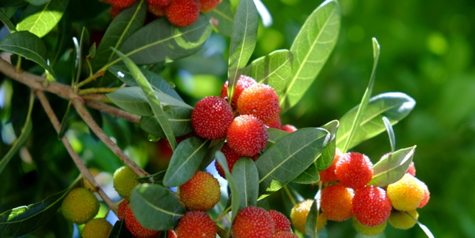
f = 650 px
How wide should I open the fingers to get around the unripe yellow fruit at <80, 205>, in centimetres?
2.2 centimetres
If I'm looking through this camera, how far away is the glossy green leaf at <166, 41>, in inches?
16.5 inches
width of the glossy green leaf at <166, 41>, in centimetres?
2.8 centimetres
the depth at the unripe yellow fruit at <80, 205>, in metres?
0.393 metres
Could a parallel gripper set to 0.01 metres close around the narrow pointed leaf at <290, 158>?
No
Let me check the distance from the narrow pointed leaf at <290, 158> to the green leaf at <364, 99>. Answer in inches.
2.7 inches
